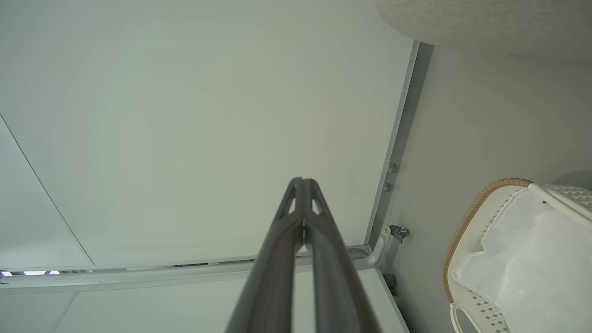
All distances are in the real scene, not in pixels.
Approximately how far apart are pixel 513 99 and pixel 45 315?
1471 millimetres

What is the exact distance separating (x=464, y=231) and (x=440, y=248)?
30.0 centimetres

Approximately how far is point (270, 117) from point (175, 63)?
29.1 centimetres

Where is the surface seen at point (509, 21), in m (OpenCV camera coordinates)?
(0.171, -0.115, 0.169)

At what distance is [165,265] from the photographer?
963mm

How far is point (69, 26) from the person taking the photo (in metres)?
0.517

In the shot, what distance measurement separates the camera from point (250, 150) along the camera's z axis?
74.2 cm

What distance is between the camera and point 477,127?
0.522 meters

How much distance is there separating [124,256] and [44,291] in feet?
0.925

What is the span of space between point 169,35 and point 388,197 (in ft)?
3.035

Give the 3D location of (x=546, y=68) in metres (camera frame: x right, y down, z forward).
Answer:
(0.444, -0.173, 0.373)

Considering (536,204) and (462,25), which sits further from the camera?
(536,204)

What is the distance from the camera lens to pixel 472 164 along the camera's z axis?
541 mm

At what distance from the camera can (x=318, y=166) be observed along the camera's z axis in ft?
2.626

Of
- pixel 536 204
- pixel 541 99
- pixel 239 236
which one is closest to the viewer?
pixel 536 204

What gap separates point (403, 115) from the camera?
0.822m

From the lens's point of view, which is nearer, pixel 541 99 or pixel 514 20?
pixel 514 20

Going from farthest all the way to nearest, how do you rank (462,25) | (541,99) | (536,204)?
(541,99) → (536,204) → (462,25)

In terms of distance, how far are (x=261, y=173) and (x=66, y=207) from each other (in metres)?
0.688

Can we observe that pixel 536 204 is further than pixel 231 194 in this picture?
No

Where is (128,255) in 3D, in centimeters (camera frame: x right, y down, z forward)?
(-68.1, 36.7, 92.0)

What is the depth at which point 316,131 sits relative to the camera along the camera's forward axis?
73.1cm

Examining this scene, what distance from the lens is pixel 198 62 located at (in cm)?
60.1
